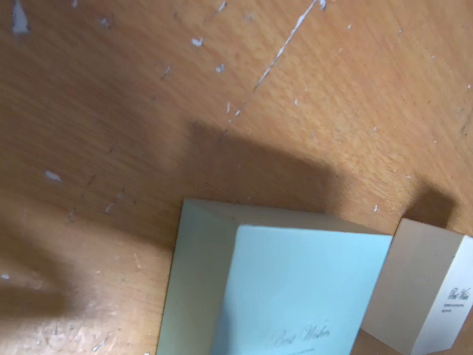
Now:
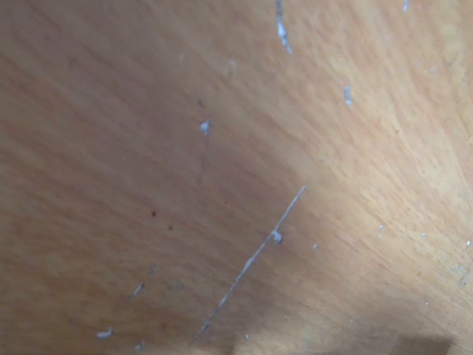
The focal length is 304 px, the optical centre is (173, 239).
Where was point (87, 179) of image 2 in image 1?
out of view
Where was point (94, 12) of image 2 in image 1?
out of view
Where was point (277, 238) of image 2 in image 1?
[322, 3]
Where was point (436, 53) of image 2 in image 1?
out of view
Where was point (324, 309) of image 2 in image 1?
[354, 103]
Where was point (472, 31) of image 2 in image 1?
out of view
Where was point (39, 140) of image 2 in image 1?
out of view
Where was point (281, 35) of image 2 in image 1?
out of view
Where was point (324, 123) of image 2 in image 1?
out of view
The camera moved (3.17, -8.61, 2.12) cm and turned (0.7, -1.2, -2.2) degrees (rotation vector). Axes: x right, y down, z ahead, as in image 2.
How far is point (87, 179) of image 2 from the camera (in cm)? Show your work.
Same point in image 1: out of view, so can't triangulate
Depth ≈ 6.9 cm
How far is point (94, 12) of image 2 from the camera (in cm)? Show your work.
Same point in image 1: out of view, so can't triangulate
Depth ≈ 6.0 cm
